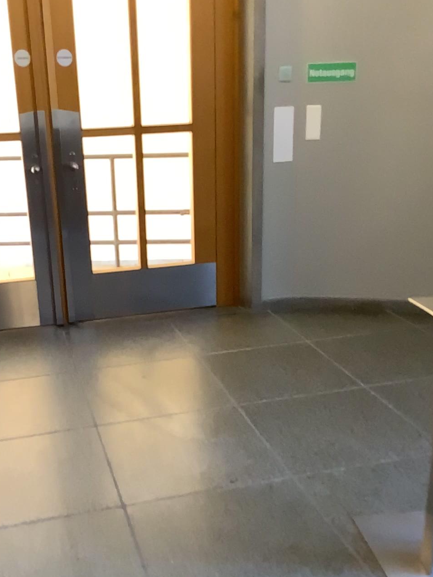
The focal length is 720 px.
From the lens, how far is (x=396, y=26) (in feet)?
14.3

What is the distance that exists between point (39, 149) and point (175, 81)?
3.04 feet

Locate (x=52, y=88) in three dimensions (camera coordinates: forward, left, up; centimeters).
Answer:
(419, 95, 116)

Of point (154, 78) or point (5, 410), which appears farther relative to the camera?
point (154, 78)

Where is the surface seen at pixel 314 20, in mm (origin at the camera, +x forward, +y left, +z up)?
(4417, -581, 1601)

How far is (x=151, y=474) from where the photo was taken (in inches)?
113

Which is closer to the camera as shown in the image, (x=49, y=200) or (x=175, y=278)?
(x=49, y=200)

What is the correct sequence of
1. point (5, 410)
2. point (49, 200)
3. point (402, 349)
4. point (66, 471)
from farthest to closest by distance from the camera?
point (49, 200) > point (402, 349) > point (5, 410) > point (66, 471)

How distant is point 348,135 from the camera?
4.59 meters

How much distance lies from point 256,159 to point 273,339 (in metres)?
1.18

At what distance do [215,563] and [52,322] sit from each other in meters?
2.55

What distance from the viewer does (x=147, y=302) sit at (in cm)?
477

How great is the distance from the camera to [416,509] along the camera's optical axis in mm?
2637

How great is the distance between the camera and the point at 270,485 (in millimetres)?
2798

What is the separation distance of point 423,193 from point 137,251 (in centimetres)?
185

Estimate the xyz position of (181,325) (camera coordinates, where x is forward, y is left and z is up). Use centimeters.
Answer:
(454, 22, -24)

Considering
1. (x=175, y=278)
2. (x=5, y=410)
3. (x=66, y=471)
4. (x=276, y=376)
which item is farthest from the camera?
(x=175, y=278)

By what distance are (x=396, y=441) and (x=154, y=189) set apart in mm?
2269

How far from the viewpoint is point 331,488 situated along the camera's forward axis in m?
2.77

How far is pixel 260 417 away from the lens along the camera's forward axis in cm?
335

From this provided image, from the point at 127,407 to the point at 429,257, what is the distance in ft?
7.40

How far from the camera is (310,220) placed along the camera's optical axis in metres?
4.76
